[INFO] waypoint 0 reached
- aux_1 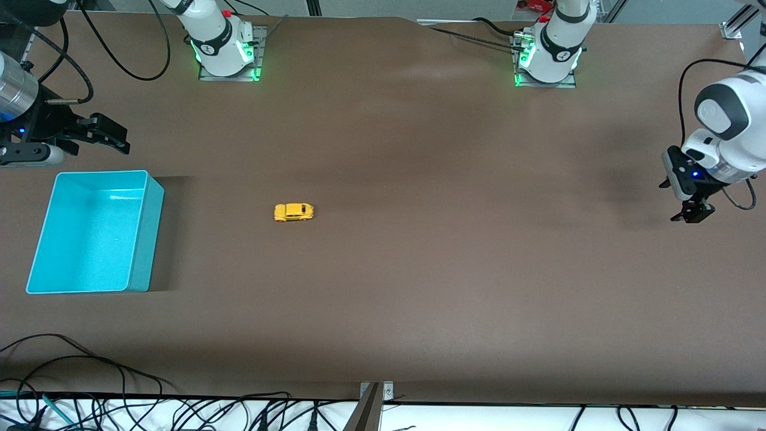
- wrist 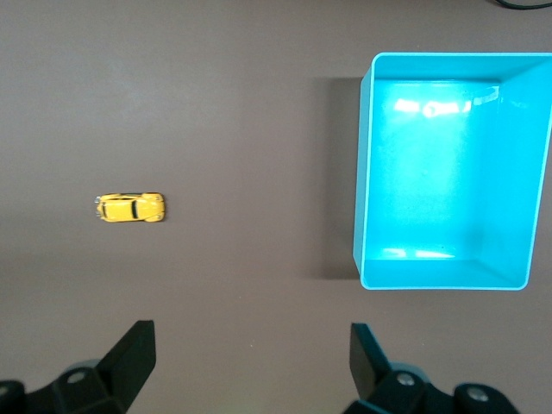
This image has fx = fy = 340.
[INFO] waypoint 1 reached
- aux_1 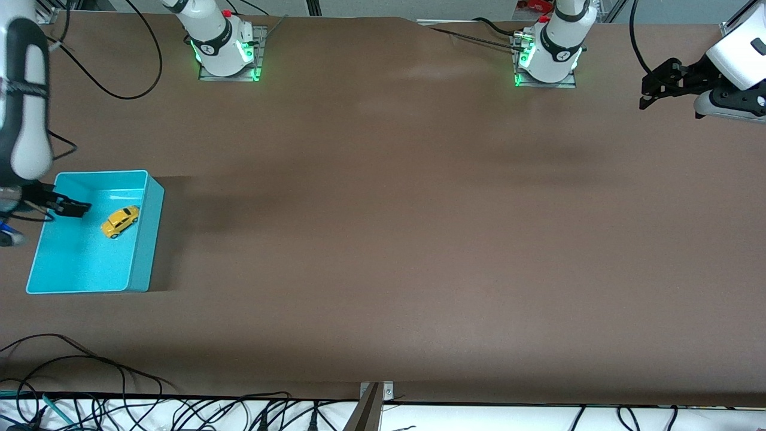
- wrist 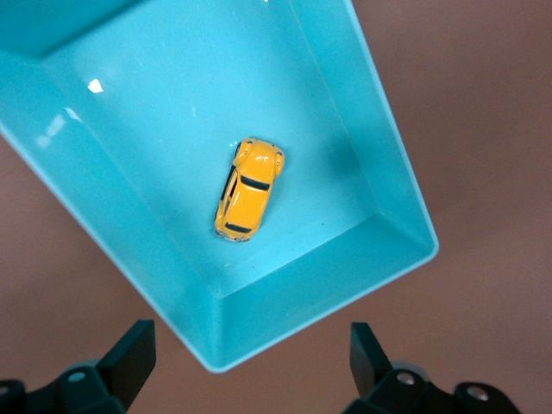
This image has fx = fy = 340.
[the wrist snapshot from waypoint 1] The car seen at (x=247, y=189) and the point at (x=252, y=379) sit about 28.1 cm from each other.
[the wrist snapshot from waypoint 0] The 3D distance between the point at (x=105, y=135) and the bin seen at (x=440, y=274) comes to 57.8 cm.
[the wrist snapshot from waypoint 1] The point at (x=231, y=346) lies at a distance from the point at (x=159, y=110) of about 23.7 cm.
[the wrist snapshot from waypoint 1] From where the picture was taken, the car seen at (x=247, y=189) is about 32.2 cm away.
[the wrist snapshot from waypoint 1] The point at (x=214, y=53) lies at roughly 30.7 cm from the camera.
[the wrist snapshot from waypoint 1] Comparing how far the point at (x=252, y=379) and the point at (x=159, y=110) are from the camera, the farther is the point at (x=252, y=379).
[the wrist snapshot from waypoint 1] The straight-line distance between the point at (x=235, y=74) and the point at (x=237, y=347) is 26.0 cm.
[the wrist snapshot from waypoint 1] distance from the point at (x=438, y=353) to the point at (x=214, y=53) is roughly 49.8 cm
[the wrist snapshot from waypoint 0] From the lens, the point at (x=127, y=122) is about 53.7 cm away.
